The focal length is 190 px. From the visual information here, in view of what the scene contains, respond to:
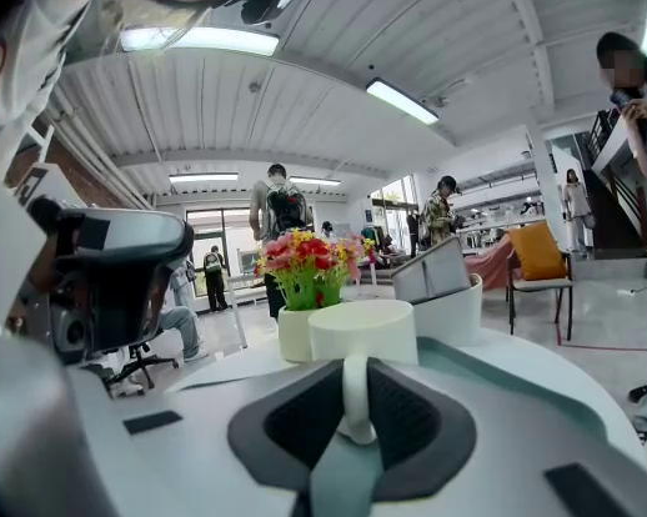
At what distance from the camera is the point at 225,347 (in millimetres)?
2268

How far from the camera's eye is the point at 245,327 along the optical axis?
299.0 cm

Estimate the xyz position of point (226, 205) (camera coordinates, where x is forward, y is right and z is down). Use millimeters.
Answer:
(4873, -2634, -1434)

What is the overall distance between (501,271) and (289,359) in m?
1.964

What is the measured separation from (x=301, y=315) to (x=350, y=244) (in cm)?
11.5

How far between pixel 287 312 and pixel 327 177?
472.0 cm

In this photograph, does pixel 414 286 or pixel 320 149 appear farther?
pixel 320 149

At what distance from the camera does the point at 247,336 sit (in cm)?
258.5

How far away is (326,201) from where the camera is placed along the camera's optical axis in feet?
17.814

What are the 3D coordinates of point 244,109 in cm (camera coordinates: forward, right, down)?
(211.1, -110.3, -196.9)

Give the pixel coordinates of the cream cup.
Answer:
(361, 326)

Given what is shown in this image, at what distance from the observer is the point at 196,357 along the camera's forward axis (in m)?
1.901

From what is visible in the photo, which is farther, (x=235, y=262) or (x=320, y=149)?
(x=235, y=262)

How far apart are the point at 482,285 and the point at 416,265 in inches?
73.44

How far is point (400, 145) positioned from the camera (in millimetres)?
3291

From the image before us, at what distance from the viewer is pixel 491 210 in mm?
2333

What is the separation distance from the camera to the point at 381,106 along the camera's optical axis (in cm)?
225.5

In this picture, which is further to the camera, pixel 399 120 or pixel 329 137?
pixel 329 137
